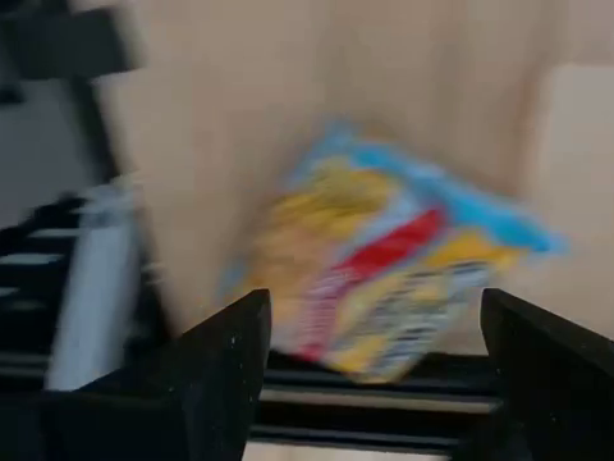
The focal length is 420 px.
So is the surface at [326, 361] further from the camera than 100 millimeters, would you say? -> Yep
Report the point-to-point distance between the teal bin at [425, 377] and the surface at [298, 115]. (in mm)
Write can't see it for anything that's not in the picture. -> can't see it
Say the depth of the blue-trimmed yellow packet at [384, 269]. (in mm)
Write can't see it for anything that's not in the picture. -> 174 millimeters
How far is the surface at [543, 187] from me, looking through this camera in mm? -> 185 millimeters
